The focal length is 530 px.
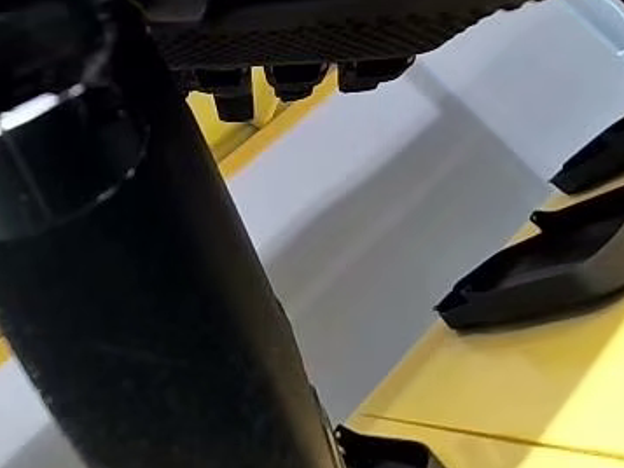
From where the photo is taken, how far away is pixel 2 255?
0.197ft

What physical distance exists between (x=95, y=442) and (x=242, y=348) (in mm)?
25

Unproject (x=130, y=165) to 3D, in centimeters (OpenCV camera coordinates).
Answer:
(-2.1, -0.8, 6.0)

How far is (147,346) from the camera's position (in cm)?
6.8

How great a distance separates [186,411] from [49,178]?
0.037m

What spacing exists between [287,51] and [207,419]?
0.054m

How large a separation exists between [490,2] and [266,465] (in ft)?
0.237

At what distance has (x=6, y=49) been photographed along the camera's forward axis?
0.054 meters

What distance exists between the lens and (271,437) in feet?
0.272

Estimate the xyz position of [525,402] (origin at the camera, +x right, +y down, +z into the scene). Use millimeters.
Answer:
(163, 129, 449)

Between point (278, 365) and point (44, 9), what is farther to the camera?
point (278, 365)

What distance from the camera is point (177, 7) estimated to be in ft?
0.194

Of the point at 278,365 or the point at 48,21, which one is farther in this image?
the point at 278,365

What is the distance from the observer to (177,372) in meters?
0.071

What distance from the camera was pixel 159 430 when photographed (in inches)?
2.92

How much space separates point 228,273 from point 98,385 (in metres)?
0.023

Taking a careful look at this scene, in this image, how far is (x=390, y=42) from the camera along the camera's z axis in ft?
0.242

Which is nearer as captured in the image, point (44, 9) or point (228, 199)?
point (44, 9)

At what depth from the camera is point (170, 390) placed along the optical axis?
0.235 ft

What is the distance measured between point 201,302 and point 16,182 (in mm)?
28

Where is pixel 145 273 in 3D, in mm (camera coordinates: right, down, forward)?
(-21, 5, 64)
